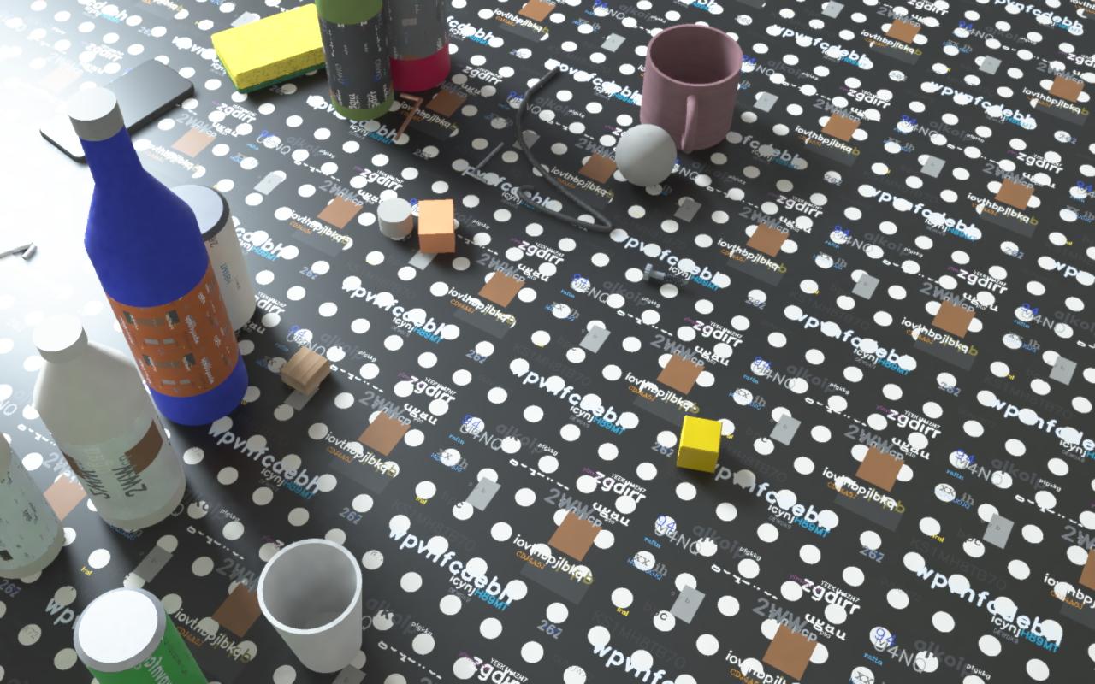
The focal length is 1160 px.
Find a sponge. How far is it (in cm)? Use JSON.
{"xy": [271, 49], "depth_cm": 116.5}
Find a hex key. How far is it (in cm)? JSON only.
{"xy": [411, 114], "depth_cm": 114.3}
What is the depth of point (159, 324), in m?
0.82
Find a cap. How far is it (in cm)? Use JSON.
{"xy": [395, 218], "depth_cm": 103.5}
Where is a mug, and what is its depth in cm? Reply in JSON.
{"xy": [686, 103], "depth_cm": 107.7}
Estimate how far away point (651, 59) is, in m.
1.11
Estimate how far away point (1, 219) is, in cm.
105.6
